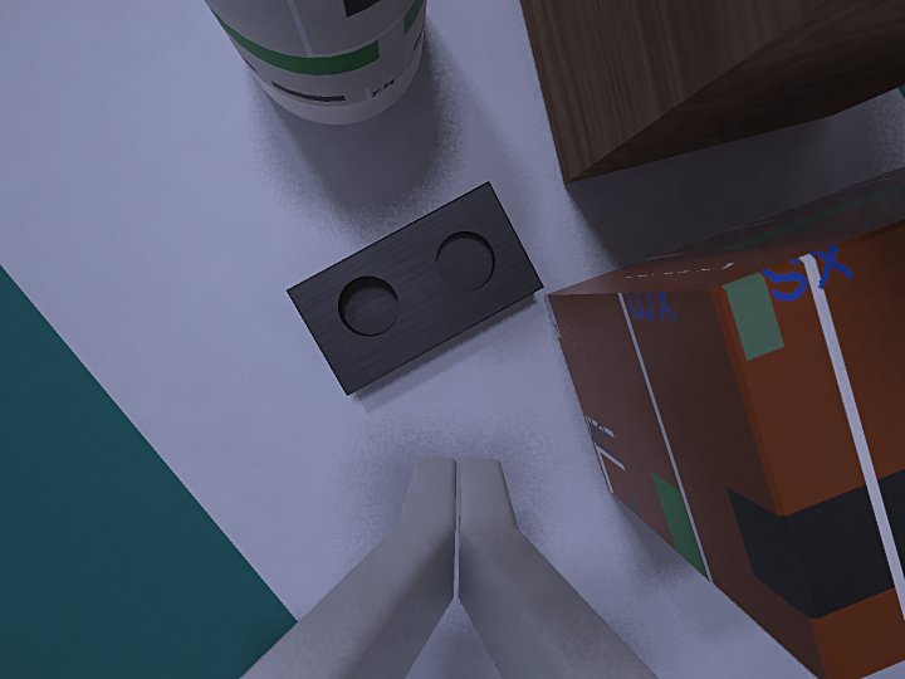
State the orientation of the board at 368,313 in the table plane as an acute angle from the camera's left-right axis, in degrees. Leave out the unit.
29
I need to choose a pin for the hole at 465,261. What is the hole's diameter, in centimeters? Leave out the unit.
1.6
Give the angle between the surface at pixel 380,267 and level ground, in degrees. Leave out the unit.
0
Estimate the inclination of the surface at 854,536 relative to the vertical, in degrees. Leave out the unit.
90
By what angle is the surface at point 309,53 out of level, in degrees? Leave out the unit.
90
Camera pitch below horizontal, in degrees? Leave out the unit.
83
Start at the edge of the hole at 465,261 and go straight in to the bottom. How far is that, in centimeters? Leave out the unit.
0.5
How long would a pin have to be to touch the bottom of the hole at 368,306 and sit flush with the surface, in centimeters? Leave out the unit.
1.0
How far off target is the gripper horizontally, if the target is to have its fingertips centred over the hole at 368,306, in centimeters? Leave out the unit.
4.0
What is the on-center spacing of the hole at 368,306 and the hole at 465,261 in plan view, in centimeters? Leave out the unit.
2.8
